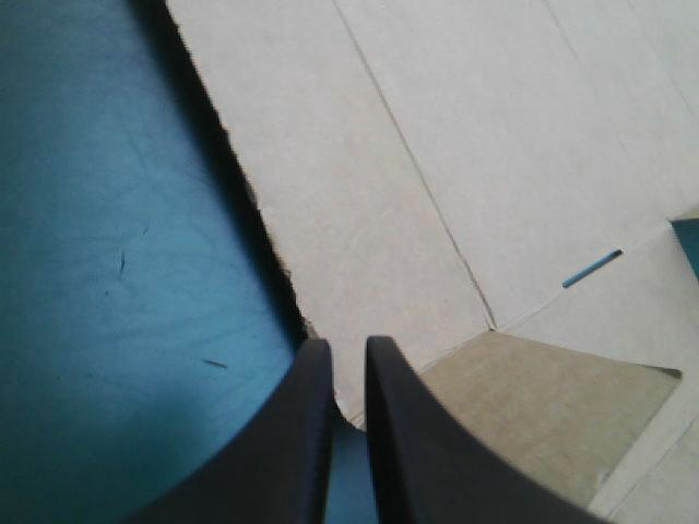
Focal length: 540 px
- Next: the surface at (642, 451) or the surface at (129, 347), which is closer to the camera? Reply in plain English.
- Between the surface at (642, 451) and the surface at (129, 347), the one more in the foreground is the surface at (129, 347).
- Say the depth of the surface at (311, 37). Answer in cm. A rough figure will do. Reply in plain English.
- In camera coordinates, the surface at (311, 37) has a depth of 28 centimetres.
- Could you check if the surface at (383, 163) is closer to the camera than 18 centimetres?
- No.
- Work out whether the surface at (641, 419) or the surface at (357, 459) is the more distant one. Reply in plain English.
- Between the surface at (357, 459) and the surface at (641, 419), the one that lies farther from the camera is the surface at (357, 459).
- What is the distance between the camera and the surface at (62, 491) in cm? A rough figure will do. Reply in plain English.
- The camera is separated from the surface at (62, 491) by 18 centimetres.
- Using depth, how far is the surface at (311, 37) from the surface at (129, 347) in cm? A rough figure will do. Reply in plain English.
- Straight-line distance, the surface at (311, 37) to the surface at (129, 347): 17 centimetres.
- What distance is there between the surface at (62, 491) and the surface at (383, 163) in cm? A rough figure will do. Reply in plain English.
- From the surface at (62, 491) to the surface at (383, 163) it is 19 centimetres.
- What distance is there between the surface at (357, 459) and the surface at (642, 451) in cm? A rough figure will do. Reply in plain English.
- distance from the surface at (357, 459) to the surface at (642, 451) is roughly 19 centimetres
